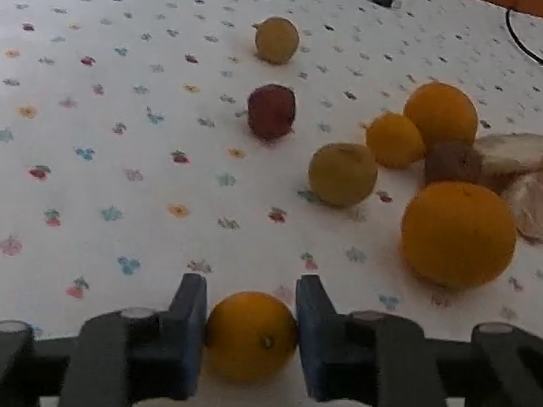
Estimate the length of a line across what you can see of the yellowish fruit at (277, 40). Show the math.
Physical span ≈ 2.6 cm
Endpoints: (277, 17), (277, 65)
Span in pixels = 65 − 17 = 48 px
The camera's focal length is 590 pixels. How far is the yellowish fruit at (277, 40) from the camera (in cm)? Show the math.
Depth = focal length × physical span ÷ span in pixels = 590 × 2.6 ÷ 48 = 32.0 cm
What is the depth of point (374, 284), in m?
0.20
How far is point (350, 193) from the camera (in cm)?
22.2
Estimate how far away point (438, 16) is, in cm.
48.9
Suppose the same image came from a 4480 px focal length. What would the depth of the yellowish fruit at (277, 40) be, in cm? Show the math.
Depth = focal length × physical span ÷ span in pixels = 4480 × 2.6 ÷ 48 = 242.7 cm
